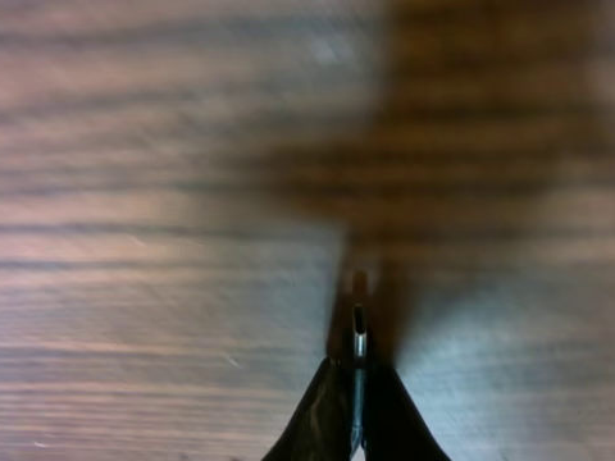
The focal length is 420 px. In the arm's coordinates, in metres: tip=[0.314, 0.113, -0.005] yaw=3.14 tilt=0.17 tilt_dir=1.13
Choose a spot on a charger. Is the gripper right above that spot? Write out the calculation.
Charger: at (359, 328)
Spot straight below the gripper: (369, 366)
Offset right in the image ≈ -0.002 m
Offset up in the image ≈ 0.014 m
Image right, in the arm's axes = (cos(yaw), sin(yaw)) = (cos(3.14), sin(3.14)) = (-1.000, 0.002)
Image up, in the arm's axes = (-sin(yaw), cos(yaw)) = (-0.002, -1.000)
Move = offset right × image right + offset up × image up = -0.002 × (-1.000, 0.002) + 0.014 × (-0.002, -1.000) = (0.002, -0.014) m
Goal = tip + move = (0.314, 0.113) + (0.002, -0.014) = (0.316, 0.099) m
Length of the move = √(0.002² + (-0.014)²) = 0.014 m
Lined up (within 0.02 m)? 0.014 < 0.02, so yes
